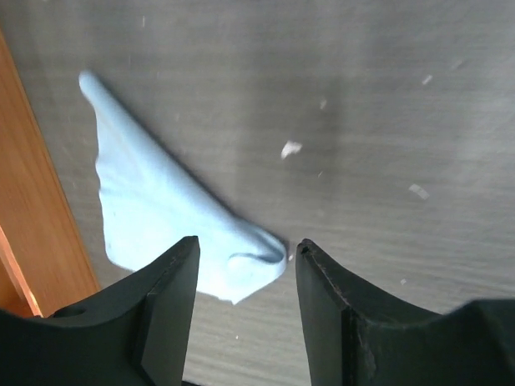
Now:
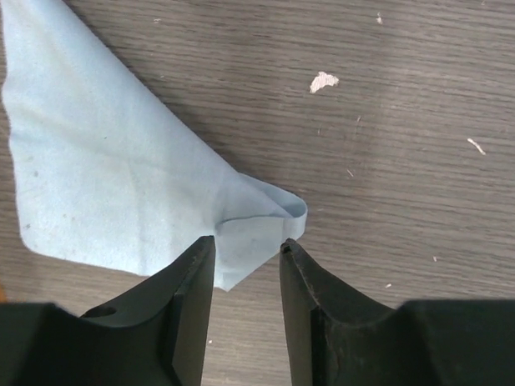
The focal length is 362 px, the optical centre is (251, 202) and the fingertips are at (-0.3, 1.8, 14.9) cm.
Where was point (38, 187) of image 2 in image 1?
[116, 221]
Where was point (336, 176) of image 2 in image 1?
[311, 216]
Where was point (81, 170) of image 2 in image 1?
[139, 211]
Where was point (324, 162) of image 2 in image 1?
[300, 206]
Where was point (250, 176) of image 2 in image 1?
[249, 217]
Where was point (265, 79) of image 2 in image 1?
[250, 149]
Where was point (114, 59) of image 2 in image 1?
[154, 142]
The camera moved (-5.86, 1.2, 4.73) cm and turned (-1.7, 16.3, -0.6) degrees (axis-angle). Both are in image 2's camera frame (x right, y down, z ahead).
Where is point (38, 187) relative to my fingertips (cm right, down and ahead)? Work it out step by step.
Match in image 1: (116, 221)
Lens distortion: small
With the camera's turn undone = (116, 221) rotated by (1.7, -16.3, 0.6) degrees = (-19, 210)
Shift in x = -19 - 38 = -57 px
Pixels from centre = -19 - 251 = -270 px
Depth = (focal length · move right - pixels from centre · move ahead) / shift = (362 · (-5.86) - (-270) · 4.73) / (-57) = (-2121.32 - (-1277.1)) / (-57) = -844.22 / (-57) = 14.8 cm
Right of the camera = (x - centre x) · depth / focal length = (38 - 251) · 14.8 / 362 = -8.7 cm
Down from the camera = (y - centre y) · depth / focal length = (187 - 202) · 14.8 / 362 = -0.6 cm
Offset = (right, down, depth) - fingertips = (-8.7, -0.6, 14.8) - (-0.3, 1.8, 14.9) = (-8.4, -2.4, -0.1) cm
Between the fingers? no
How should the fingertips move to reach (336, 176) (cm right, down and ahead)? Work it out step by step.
Match in image 1: (311, 216)
Lens distortion: small
With the camera's turn undone = (311, 216) rotated by (1.7, -16.3, 0.6) degrees = (207, 205)
Shift in x = 207 - 336 = -129 px
Pixels from centre = 207 - 251 = -44 px
Depth = (focal length · move right - pixels from centre · move ahead) / shift = (362 · (-5.86) - (-44) · 4.73) / (-129) = (-2121.32 - (-208.12)) / (-129) = -1913.2 / (-129) = 14.8 cm
Right of the camera = (x - centre x) · depth / focal length = (336 - 251) · 14.8 / 362 = 3.5 cm
Down from the camera = (y - centre y) · depth / focal length = (176 - 202) · 14.8 / 362 = -1.1 cm
Offset = (right, down, depth) - fingertips = (3.5, -1.1, 14.8) - (-0.3, 1.8, 14.9) = (3.8, -2.9, -0.1) cm
Between the fingers? no
